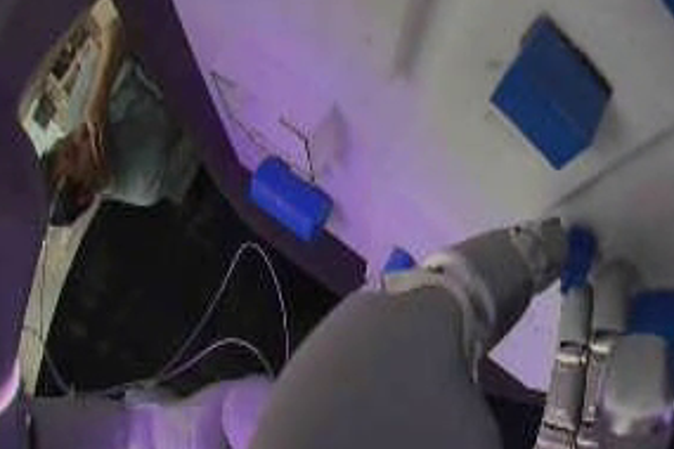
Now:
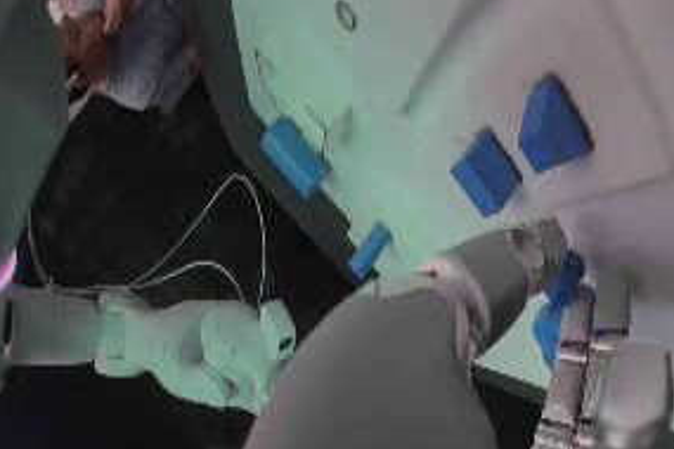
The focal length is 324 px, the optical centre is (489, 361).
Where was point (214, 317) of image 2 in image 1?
[236, 397]
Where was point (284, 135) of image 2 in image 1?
[272, 176]
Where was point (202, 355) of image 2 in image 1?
[226, 440]
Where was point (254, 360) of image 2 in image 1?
hidden
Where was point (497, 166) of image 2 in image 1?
[572, 70]
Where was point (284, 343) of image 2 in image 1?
hidden
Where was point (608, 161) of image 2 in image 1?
out of view
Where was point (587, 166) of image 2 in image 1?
out of view
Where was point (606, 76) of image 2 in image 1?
out of view
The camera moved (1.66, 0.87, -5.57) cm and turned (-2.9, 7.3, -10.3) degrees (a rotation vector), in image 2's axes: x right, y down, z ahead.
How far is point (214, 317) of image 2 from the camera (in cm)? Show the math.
In image 1: (236, 397)
Lens distortion: too large to triangulate
Depth: about 32.7 cm
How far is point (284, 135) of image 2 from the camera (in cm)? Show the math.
In image 1: (272, 176)
Lens distortion: too large to triangulate
Depth: about 22.5 cm
